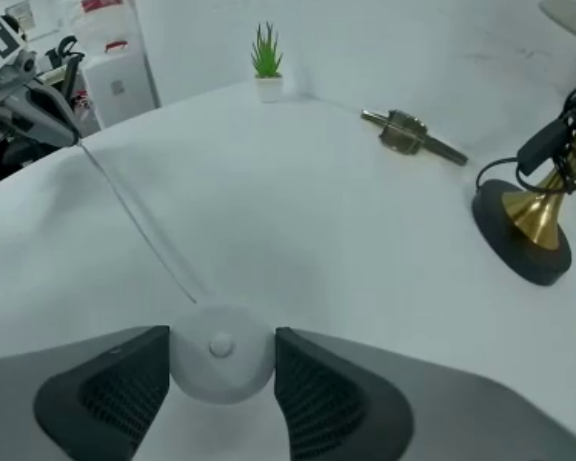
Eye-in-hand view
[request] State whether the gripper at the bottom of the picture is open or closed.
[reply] Closed on an object
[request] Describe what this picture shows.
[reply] A gripper holds a round white object with a thin strip stretching from it toward a machine at the left, above a white table with a small potted plant, a metal shaft-like part and a lamp with a black and brass base.
[request] Check if the spot at (150, 50) is closer to camera than the spot at (123, 264). (Y/N)
[reply] N
[request] What's the camera depth reading for the white round tape measure case @ (219, 363)?
[reply] 9.1 cm
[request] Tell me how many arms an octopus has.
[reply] An octopus has eight arms.
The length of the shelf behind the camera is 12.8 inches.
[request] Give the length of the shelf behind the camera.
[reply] The shelf behind the camera is 12.8 inches long.
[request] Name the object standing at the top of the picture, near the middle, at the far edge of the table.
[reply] A small potted plant
[request] Give me the depth of the spot at (162, 88).
[reply] 84.6 cm
[request] Order the spot at (200, 330) and the spot at (244, 148) by distance to the camera: which is closest?
[reply] the spot at (200, 330)
